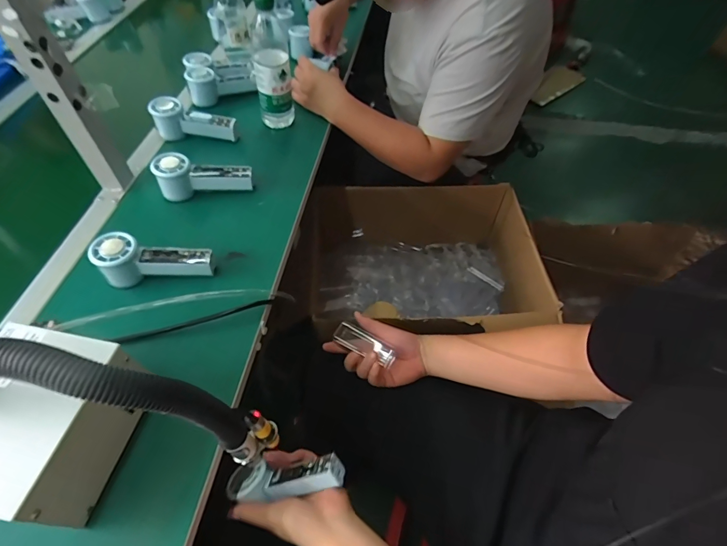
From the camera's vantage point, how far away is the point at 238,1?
33.94 inches

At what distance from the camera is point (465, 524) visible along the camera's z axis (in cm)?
53.3

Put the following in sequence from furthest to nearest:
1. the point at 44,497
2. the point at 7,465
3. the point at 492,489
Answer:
the point at 492,489
the point at 44,497
the point at 7,465

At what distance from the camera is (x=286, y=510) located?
0.475m

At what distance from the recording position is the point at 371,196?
1009 mm

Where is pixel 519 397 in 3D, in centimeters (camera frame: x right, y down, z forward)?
(22.8, 18.2, 58.1)

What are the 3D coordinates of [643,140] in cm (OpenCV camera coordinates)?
(162.0, -76.3, 230.7)

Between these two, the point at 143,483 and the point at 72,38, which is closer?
the point at 143,483

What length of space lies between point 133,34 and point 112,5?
0.107m

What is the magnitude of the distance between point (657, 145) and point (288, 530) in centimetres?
274.4

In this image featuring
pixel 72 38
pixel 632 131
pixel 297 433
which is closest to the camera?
pixel 297 433

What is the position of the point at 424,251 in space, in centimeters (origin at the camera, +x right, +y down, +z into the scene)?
(17.6, -6.2, 115.2)

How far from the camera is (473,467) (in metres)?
0.574

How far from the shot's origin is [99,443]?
0.421m

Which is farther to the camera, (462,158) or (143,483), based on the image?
(462,158)

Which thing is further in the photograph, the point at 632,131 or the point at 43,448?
the point at 632,131

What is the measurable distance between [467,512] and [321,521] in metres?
0.211

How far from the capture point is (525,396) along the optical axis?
1.869 feet

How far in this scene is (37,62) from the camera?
1.676ft

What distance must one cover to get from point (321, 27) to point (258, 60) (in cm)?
22.6

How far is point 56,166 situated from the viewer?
94.9 centimetres

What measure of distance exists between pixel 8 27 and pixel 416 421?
75.9 cm

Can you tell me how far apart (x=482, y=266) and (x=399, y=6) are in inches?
25.64
